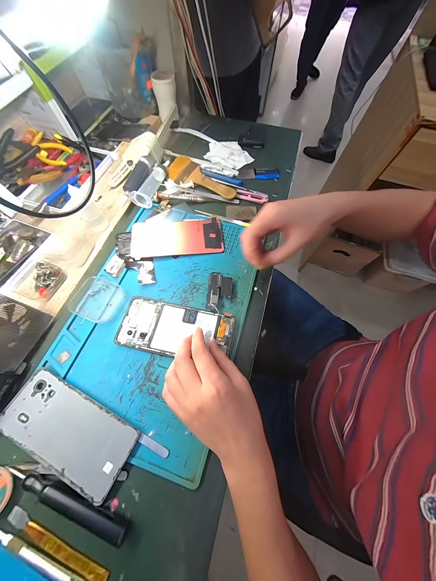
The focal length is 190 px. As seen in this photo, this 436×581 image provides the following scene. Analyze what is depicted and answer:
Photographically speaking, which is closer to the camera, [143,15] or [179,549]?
[179,549]

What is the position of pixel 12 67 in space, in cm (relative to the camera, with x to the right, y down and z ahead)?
(-33.2, -35.9, 30.9)

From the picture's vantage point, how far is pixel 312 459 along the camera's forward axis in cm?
35.0

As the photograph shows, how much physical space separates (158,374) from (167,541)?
6.18 inches

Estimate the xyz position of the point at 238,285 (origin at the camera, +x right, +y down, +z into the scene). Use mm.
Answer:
(33, -9, 313)

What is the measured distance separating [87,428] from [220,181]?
46.4cm

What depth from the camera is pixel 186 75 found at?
1.453 ft

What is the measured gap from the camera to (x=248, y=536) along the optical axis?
0.626ft

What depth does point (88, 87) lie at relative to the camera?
1.639 feet

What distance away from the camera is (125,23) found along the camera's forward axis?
39.9cm

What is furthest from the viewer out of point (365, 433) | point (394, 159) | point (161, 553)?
point (394, 159)

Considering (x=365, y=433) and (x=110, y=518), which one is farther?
(x=365, y=433)

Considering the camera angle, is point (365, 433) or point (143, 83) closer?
point (365, 433)

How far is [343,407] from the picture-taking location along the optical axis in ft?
0.954

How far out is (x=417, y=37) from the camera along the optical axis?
2.079 feet

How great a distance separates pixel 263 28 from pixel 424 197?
0.536m

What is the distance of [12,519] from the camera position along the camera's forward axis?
7.84 inches

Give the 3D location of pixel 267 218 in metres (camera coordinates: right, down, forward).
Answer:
(0.059, -0.087, 0.230)

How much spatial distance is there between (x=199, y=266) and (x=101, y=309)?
164mm

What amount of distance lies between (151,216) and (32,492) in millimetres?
392

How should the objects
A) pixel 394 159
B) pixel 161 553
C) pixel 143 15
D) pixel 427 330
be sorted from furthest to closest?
1. pixel 394 159
2. pixel 143 15
3. pixel 427 330
4. pixel 161 553

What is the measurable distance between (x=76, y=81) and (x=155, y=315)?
0.672 m

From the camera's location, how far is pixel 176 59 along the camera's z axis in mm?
427
